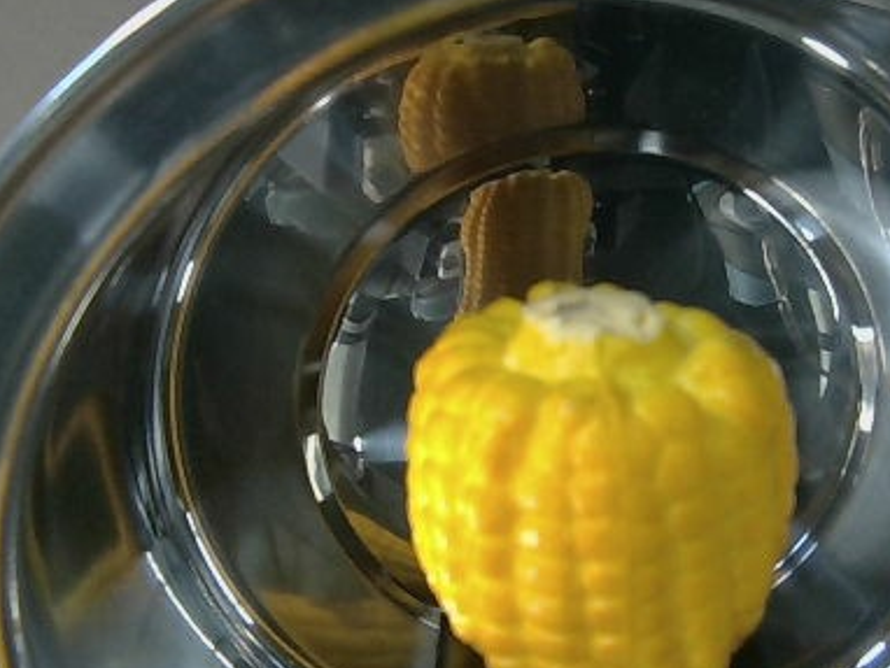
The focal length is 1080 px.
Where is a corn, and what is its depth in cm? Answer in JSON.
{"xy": [602, 436], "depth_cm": 12.3}
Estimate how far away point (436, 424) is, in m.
0.129
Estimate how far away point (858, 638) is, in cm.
25.4
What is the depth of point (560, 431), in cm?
12.4
